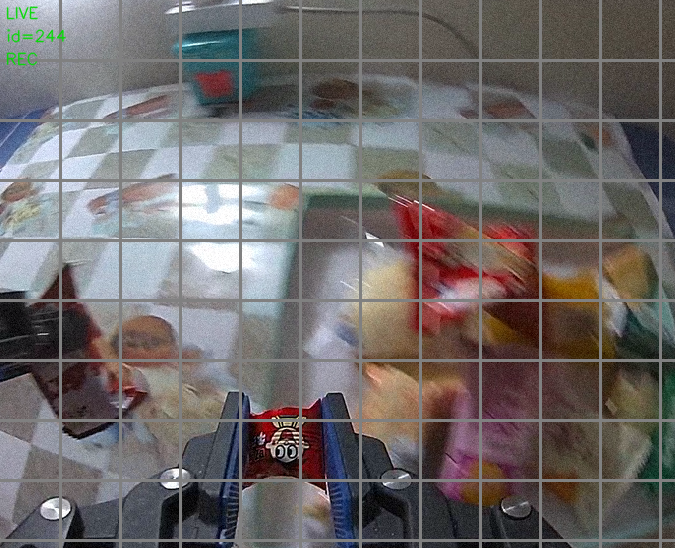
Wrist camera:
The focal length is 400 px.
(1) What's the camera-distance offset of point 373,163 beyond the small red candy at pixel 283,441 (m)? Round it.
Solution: 0.24 m.
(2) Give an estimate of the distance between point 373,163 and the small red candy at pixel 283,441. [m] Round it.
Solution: 0.28 m.
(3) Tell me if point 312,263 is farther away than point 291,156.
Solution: No.
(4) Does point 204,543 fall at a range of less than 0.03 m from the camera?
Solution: No.
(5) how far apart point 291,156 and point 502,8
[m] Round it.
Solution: 0.30 m.
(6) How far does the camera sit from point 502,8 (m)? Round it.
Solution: 0.35 m.
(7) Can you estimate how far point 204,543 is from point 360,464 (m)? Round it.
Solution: 0.04 m.
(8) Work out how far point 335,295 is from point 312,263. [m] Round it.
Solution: 0.03 m.
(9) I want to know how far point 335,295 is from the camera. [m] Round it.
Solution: 0.26 m.
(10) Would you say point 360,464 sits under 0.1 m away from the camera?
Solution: Yes.
